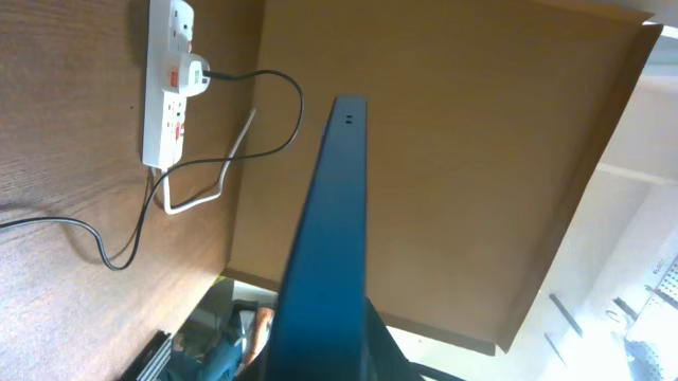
What depth would a depth sensor at the camera report for point (x=598, y=55)? Report lengths in cm. -> approximately 70.4 centimeters
Need depth of point (x=341, y=24) from the camera. Report lengths in cm. -> approximately 74.1 centimeters
How much more distant than point (x=51, y=301) is point (x=661, y=141)? Report lengths in cm. -> approximately 187.4 centimeters
I'd like the distance from the camera to point (x=406, y=283). Report lengths in cm. -> approximately 91.3 centimeters
What's the distance from my viewpoint to point (x=42, y=273)? Report lengths in cm. -> approximately 32.6 centimeters
Estimate depth: point (x=34, y=73). Report lengths in cm. -> approximately 27.0 centimeters
Straight-line distance, point (x=34, y=73) to point (x=42, y=273)? Report lengths in cm. -> approximately 18.6 centimeters
